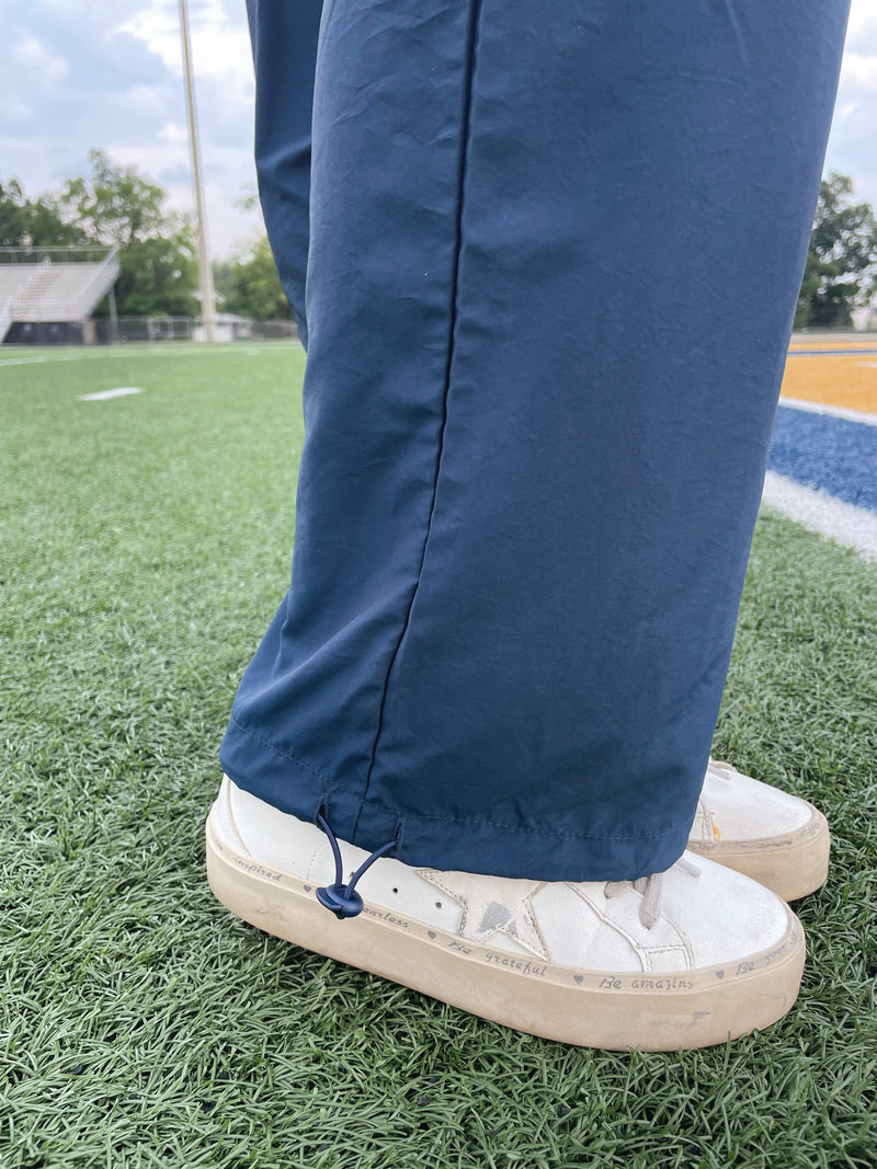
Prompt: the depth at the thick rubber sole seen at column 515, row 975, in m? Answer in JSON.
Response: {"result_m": 0.436}

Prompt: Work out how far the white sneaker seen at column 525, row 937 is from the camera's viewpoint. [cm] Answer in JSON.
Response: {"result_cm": 43.9}

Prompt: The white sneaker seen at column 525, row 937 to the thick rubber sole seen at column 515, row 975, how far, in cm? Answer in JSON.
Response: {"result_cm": 1.6}

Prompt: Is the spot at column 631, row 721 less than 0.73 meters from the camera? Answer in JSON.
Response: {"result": true}

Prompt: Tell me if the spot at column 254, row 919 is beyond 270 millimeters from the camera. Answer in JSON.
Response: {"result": true}

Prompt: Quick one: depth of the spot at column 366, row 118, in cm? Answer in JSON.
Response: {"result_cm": 38.4}

